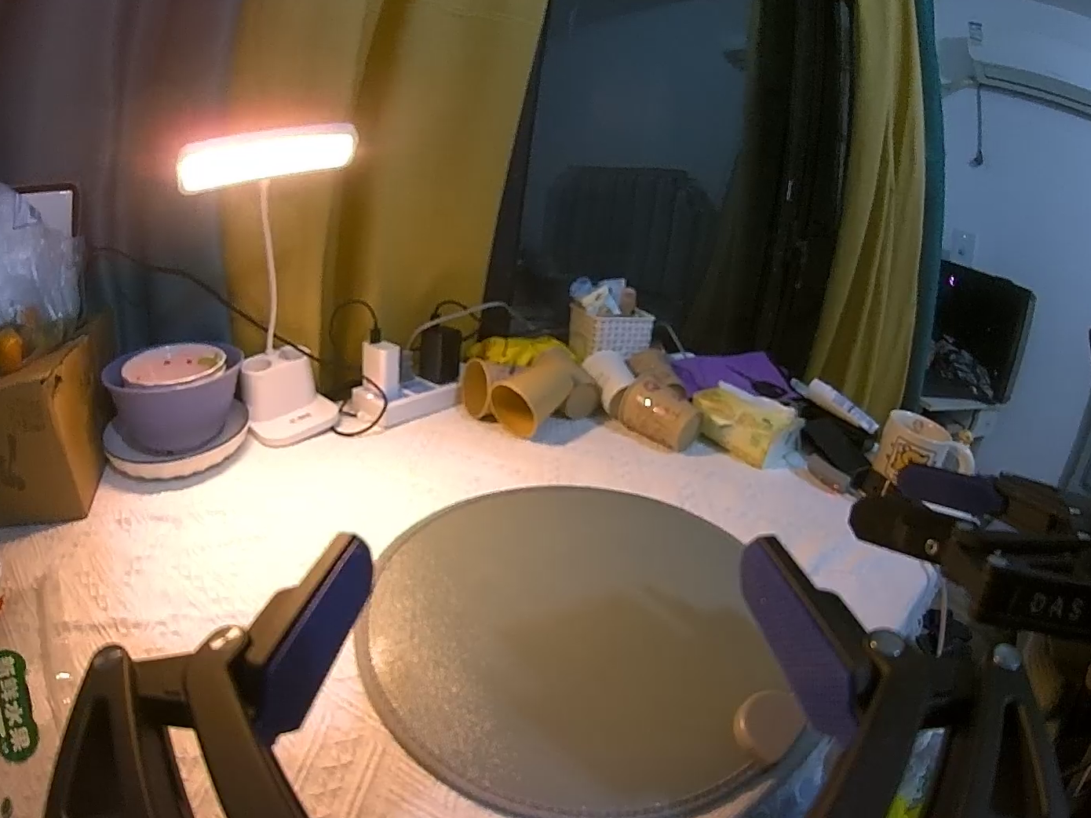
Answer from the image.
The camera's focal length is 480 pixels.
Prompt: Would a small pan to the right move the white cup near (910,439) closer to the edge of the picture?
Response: No

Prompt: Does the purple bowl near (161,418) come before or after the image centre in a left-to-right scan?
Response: Before

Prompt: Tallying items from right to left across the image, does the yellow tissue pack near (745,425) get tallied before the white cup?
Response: No

